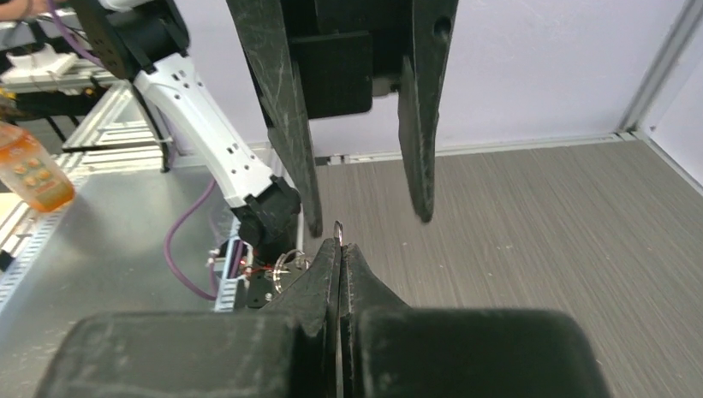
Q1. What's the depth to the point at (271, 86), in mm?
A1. 150 mm.

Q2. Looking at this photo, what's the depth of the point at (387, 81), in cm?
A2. 20 cm.

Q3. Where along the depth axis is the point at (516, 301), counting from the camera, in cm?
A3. 53 cm.

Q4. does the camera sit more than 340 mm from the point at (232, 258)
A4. Yes.

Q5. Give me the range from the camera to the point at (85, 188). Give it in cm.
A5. 75 cm.

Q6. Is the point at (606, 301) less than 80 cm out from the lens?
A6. Yes.

